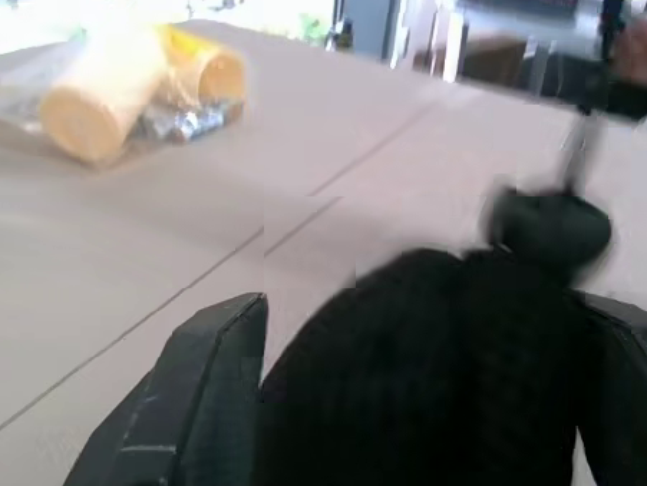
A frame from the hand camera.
depth of the black drawstring pouch located at (413, 409)
(Use "unknown" if it's out of view.) 0.077 m.
What distance separates the surface at (10, 131) from the camera? 0.394 m.
